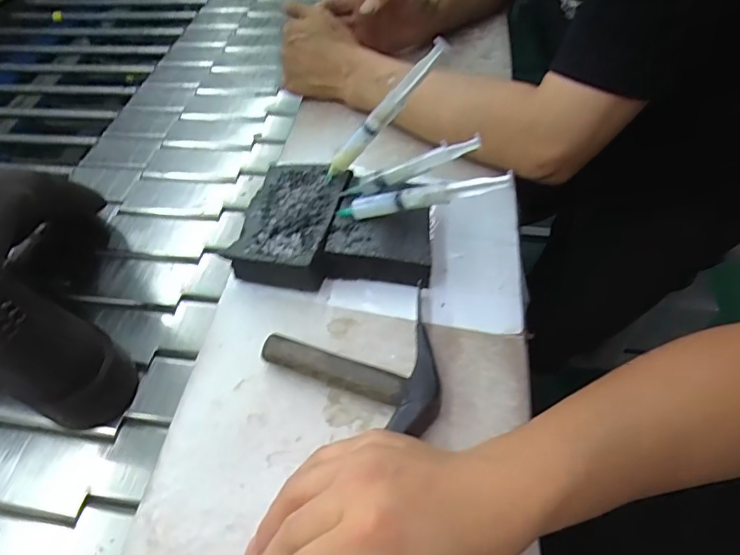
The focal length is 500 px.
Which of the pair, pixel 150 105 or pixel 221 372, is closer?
pixel 221 372

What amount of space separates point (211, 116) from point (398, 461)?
0.592m

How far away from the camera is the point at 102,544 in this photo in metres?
0.358

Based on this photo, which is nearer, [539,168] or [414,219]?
[414,219]

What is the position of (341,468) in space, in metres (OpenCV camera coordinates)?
(-0.016, 0.104, 0.270)

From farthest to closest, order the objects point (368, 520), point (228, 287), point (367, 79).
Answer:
point (367, 79) → point (228, 287) → point (368, 520)

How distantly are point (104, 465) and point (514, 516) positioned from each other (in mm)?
320

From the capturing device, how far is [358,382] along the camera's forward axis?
1.143 feet

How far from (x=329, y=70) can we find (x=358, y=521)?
0.494m

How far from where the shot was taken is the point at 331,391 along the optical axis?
361 mm

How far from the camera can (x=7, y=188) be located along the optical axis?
0.349 meters

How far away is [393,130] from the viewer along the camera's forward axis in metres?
0.523

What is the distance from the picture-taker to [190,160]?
643 millimetres

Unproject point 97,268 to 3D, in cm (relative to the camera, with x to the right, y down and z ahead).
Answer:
(-30.7, -1.0, 55.9)

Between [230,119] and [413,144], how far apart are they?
285mm

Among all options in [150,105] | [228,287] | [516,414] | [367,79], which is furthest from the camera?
[150,105]

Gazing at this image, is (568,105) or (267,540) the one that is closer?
(267,540)

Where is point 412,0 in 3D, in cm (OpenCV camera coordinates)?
(5.0, -32.2, 57.7)

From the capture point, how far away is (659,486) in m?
0.308

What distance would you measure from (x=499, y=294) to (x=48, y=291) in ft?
1.479

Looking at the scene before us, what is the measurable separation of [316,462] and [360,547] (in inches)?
2.76

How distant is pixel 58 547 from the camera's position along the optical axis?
1.181ft

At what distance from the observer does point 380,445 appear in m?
0.278
